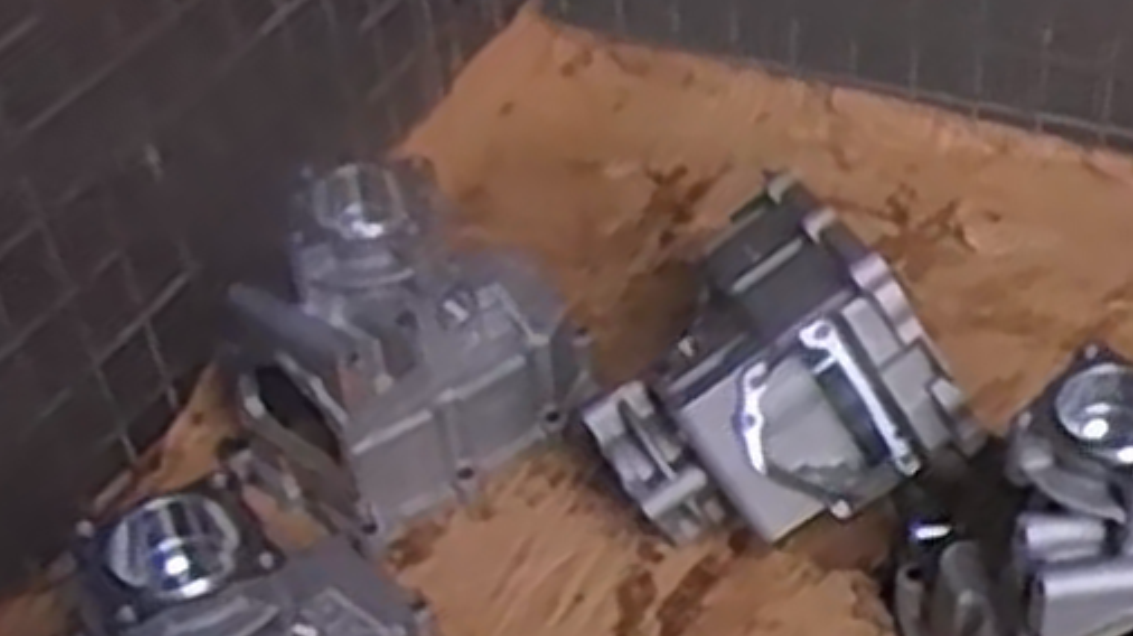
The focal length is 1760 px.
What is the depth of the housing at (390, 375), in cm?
115.4
